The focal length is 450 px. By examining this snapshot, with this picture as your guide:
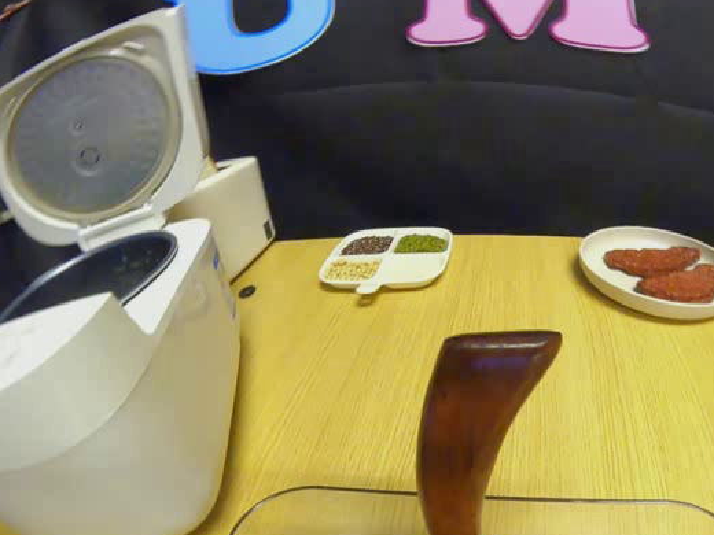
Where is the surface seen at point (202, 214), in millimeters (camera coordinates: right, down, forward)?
(-193, -81, 521)

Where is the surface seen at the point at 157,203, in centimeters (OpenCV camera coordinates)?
(-19.1, -7.6, 38.2)

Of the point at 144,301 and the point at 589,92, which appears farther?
the point at 589,92

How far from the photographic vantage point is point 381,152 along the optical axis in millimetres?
689

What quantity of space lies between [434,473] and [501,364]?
0.035 metres

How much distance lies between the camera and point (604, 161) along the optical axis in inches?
23.46

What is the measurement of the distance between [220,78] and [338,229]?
0.386m

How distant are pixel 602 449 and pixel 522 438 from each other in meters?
0.057

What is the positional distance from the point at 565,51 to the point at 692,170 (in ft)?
0.994

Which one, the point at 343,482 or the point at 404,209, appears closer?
the point at 343,482

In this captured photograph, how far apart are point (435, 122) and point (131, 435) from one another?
0.615m

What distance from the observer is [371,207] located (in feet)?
2.430

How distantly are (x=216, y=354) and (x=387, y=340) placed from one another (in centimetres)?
17.3

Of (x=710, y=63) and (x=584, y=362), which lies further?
(x=710, y=63)

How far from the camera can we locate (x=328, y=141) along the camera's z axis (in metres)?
0.698

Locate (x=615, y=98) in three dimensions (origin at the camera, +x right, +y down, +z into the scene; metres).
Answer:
(0.362, -0.322, 0.545)

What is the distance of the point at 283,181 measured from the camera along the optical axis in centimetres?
75.5

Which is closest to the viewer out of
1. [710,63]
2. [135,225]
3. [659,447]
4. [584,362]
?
[659,447]

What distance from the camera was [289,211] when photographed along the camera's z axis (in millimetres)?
782

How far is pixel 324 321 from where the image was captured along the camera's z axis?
18.00 inches

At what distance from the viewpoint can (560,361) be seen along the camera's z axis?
0.330 m

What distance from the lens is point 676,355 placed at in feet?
0.997

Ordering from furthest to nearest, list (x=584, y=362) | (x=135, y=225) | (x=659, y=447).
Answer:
(x=135, y=225) → (x=584, y=362) → (x=659, y=447)
